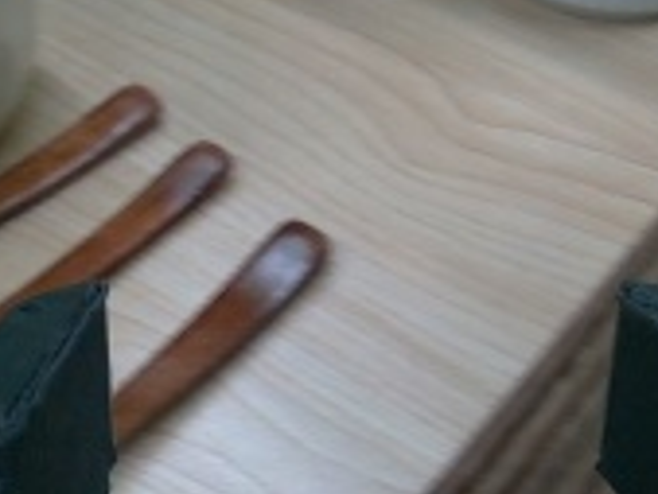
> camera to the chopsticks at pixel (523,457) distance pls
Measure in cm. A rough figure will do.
18 cm
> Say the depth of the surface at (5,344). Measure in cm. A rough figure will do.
8 cm
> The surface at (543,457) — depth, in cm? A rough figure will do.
18 cm
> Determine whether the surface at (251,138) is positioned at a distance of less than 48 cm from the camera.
yep
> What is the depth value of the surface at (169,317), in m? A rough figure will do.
0.21 m
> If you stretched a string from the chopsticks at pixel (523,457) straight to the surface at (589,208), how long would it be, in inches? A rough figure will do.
3 in
